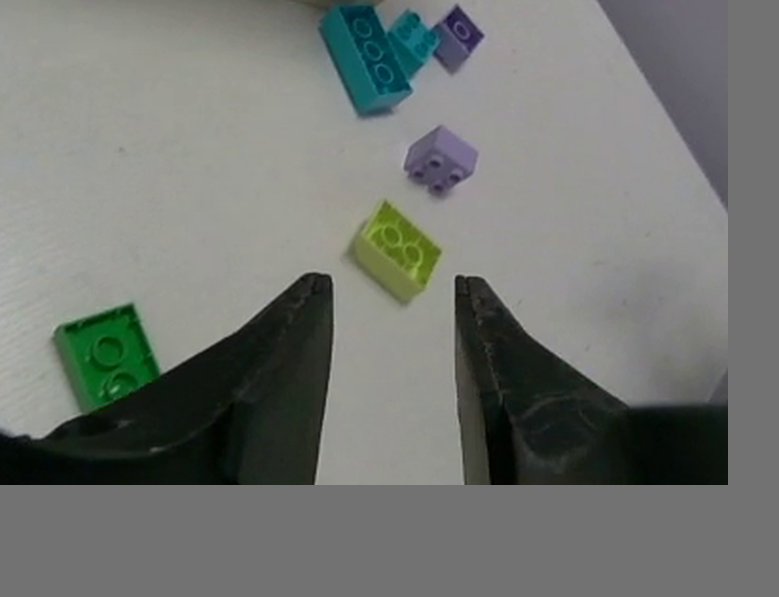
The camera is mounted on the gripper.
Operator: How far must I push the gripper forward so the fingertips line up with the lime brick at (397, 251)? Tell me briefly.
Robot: 6.3 in in the pointing direction.
